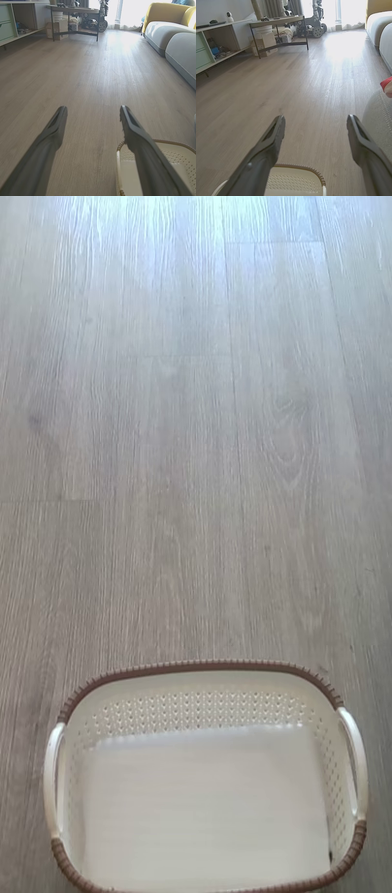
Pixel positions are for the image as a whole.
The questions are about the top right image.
Camera distance of the surface at x=321, y=22?
3.44 m
What is the depth value of the surface at x=343, y=105?
0.98 m
Depth reading at the surface at x=275, y=63?
2.05 m
Judging by depth only, is the surface at x=226, y=113 nearer to the viewer than the surface at x=381, y=34? Return a boolean.
true
Tell me if the surface at x=371, y=8 is beyond 5 m from the camera. Return a boolean.
false
Where along the depth axis is the surface at x=218, y=118, counting from the camera?
1.15 m
Not the pixel distance, the real one: how far is the surface at x=343, y=105 from the surface at x=371, y=8?
2.26 m
